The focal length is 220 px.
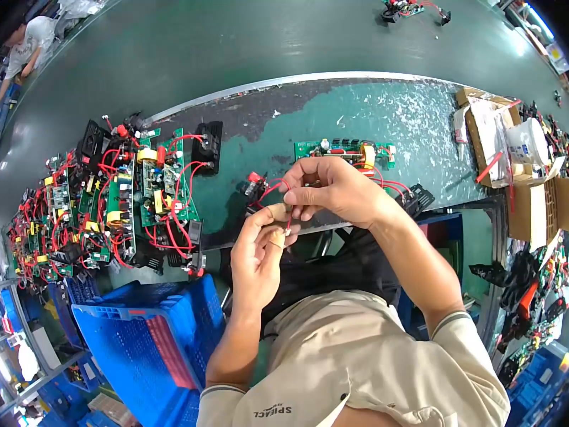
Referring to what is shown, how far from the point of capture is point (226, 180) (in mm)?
354

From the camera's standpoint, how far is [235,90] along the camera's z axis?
0.36 metres

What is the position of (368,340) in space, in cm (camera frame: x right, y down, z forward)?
(13.5, 19.8, 28.5)

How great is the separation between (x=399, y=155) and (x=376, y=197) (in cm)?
18.7

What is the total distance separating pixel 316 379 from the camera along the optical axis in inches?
8.88

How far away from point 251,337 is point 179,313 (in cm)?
20.6

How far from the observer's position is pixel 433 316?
0.26 m

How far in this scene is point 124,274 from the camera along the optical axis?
1.14 meters

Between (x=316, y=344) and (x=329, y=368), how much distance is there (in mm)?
69

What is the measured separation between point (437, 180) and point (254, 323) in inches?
16.13

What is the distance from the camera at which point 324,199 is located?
0.23 m

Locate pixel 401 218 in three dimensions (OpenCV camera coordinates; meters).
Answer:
(0.134, 0.004, 0.226)

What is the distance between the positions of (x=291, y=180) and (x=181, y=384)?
3.271 ft

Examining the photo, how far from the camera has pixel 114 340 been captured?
0.47m

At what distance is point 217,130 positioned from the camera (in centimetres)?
34.8

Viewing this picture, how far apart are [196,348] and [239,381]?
0.530ft

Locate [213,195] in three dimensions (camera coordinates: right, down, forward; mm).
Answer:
(-119, -32, 355)

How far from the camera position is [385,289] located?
0.46 metres
